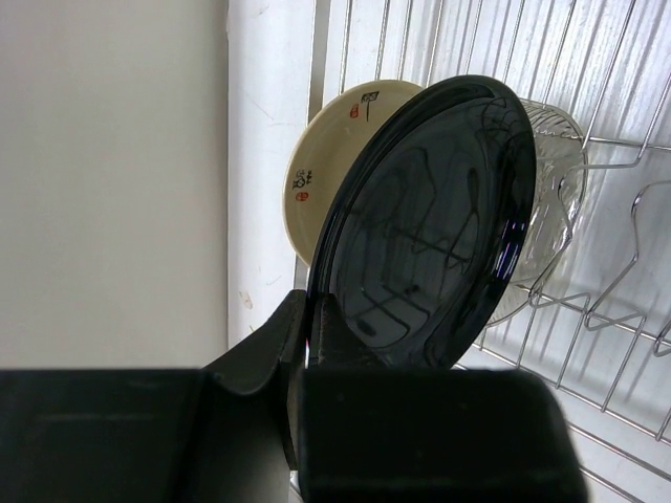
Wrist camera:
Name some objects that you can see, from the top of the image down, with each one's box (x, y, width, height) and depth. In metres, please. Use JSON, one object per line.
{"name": "metal dish rack", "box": [308, 0, 363, 502], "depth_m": 0.288}
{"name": "cream plate", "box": [283, 80, 140, 186], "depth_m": 0.280}
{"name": "clear glass bowl", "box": [488, 101, 99, 225], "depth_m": 0.283}

